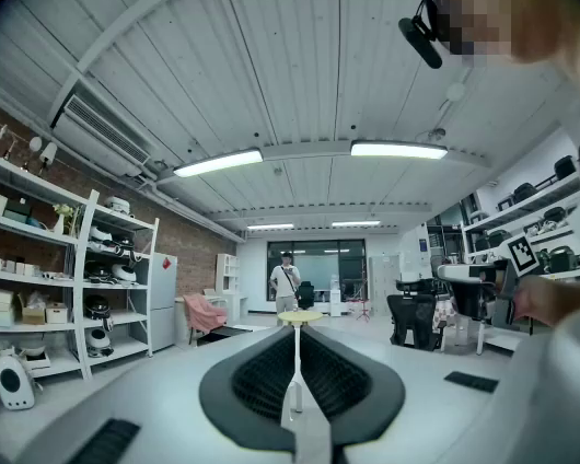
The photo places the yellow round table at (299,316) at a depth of 6.5ft.
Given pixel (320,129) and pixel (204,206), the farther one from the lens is pixel (204,206).
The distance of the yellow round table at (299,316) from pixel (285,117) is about 8.0ft.
